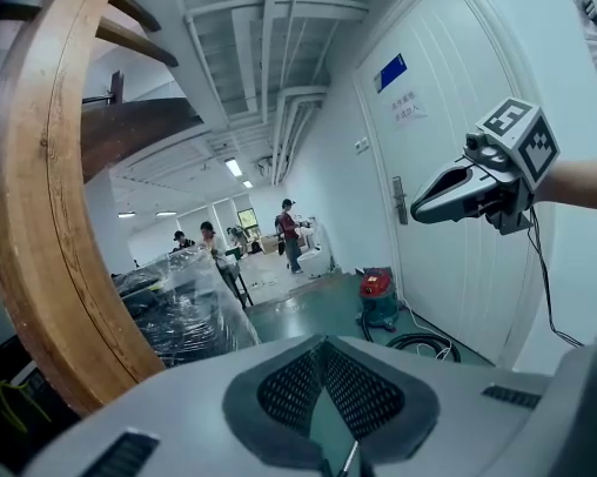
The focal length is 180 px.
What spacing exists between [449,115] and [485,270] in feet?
2.583

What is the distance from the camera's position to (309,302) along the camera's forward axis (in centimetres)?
207.5

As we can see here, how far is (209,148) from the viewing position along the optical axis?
276.2cm

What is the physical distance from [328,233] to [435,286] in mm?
2298

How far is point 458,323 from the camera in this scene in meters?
0.794

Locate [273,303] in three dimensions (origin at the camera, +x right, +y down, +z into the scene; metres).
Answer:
(-0.357, 0.880, 2.320)

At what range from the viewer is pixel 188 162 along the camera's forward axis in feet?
9.280

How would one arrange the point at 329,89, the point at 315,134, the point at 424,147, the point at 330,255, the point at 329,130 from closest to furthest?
1. the point at 424,147
2. the point at 329,89
3. the point at 329,130
4. the point at 315,134
5. the point at 330,255

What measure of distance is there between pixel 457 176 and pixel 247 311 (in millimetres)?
2554

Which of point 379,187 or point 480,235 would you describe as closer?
point 480,235

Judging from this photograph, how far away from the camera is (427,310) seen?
1.098 meters

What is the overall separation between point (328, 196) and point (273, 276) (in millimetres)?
2225

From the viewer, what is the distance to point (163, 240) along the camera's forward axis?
450.5cm

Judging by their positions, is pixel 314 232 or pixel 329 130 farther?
pixel 314 232

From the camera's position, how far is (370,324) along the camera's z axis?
4.315 feet

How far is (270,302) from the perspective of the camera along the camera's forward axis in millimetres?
2386

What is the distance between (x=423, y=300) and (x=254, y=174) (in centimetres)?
472.9

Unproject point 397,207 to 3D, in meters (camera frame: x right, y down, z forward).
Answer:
(0.706, -0.236, 1.146)

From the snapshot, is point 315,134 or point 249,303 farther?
point 249,303

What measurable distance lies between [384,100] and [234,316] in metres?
1.654

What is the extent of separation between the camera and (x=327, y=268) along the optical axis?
331.8 cm

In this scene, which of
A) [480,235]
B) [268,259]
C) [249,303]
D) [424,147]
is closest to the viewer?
[480,235]

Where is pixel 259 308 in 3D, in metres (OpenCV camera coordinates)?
(-0.556, 0.948, 2.320)
